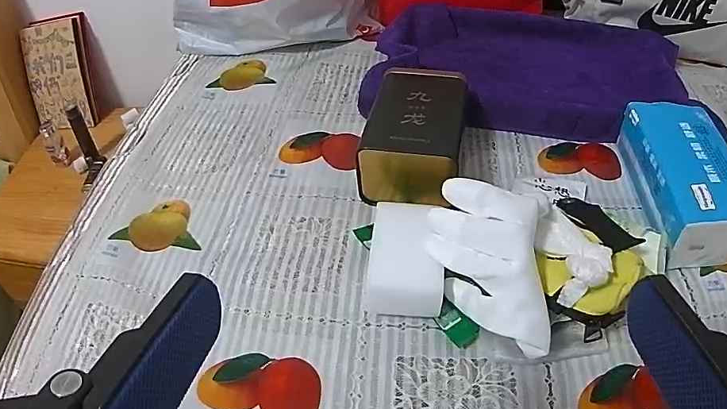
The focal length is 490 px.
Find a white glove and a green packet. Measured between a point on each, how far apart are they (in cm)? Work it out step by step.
White glove: at (483, 241), depth ≈ 29.4 cm
Green packet: at (462, 330), depth ≈ 30.3 cm
Gap across the image ≈ 6.4 cm
Depth gap = 30.3 - 29.4 = 0.9 cm
Straight-line distance = sqrt(gap across the image^2 + depth gap^2) = sqrt(6.4^2 + 0.9^2) = 6.5 cm
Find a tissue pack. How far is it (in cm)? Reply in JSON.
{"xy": [686, 176], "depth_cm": 34.8}
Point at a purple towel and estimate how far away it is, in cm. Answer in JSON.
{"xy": [541, 76], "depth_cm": 56.0}
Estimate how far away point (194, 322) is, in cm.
9.3
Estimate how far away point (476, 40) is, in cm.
62.2
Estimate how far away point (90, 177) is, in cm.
65.4
